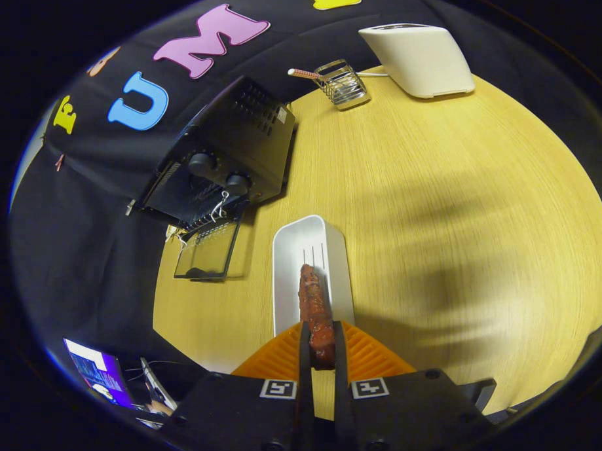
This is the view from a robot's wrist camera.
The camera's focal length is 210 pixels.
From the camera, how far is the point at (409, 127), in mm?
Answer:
Depth: 241 millimetres.
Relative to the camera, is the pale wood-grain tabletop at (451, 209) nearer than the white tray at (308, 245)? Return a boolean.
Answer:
True
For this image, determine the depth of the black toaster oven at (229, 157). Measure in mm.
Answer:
That's 259 millimetres.
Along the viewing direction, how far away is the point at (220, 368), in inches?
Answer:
Roughly 11.4 inches from the viewpoint.
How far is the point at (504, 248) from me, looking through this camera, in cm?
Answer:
It's roughly 12.2 centimetres from the lens.
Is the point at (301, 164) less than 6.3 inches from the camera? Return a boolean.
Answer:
False
